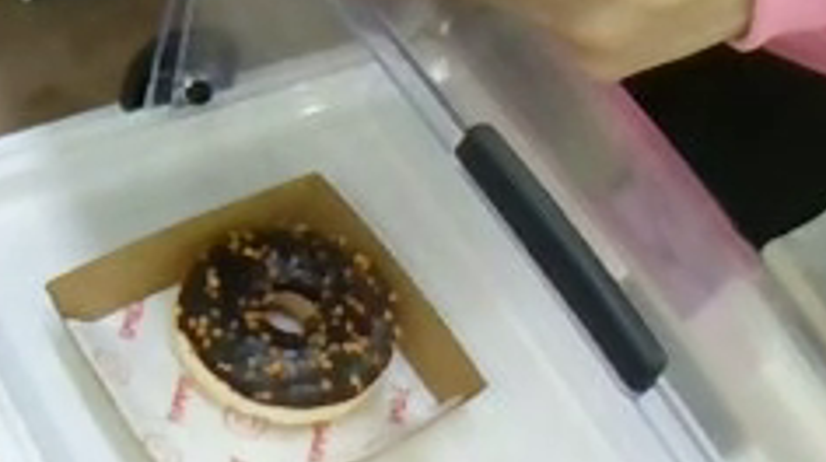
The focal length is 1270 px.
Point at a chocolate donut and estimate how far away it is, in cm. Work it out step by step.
Pixel: (285, 320)
Endpoints: (176, 325), (393, 325)
Apparent span = 393 - 176 = 217 px
Real span: about 9.1 cm
Depth = focal length * real span / apparent span = 1270 * 9.1 / 217 = 53.3 cm
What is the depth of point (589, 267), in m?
0.34
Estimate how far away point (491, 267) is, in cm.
59.0
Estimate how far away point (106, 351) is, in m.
0.52
